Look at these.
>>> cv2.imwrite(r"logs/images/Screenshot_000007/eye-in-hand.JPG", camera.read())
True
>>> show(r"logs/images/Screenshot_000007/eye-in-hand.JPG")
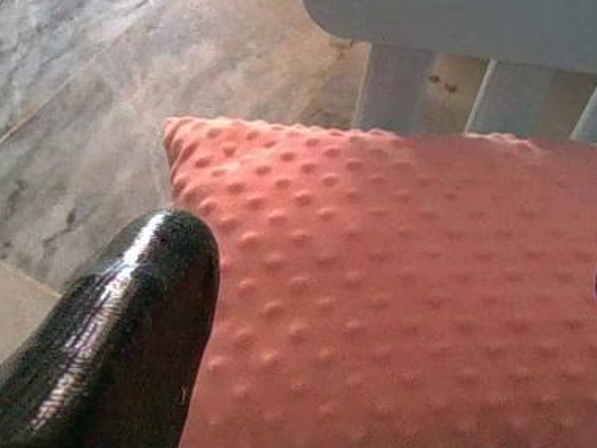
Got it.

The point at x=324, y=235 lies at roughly 37 cm from the camera.
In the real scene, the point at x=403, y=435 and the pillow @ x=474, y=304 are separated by 8 cm, point to point.
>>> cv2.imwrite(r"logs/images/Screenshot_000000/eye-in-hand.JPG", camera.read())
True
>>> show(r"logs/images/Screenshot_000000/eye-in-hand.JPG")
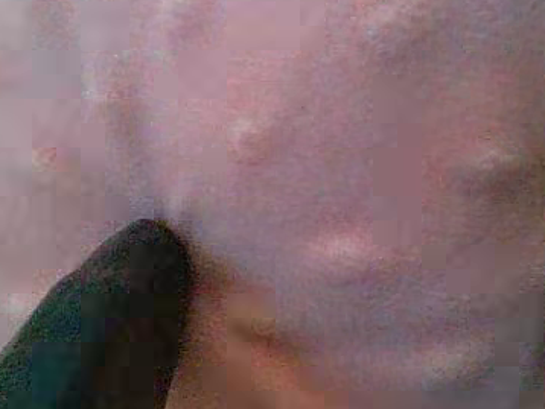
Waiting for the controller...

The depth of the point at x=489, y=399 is 8 cm.
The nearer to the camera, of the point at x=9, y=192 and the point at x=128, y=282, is the point at x=128, y=282.
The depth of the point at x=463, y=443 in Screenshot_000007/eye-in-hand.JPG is 34 cm.
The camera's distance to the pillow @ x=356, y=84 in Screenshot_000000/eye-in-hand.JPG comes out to 7 cm.
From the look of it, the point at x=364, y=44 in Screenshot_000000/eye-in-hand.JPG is 7 cm from the camera.
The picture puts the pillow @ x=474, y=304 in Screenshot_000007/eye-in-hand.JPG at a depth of 34 cm.
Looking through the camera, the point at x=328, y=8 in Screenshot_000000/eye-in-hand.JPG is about 7 cm away.
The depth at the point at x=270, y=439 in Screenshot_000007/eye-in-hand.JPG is 34 cm.
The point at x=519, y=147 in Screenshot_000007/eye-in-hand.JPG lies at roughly 43 cm from the camera.
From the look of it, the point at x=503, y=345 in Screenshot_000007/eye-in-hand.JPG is 33 cm from the camera.
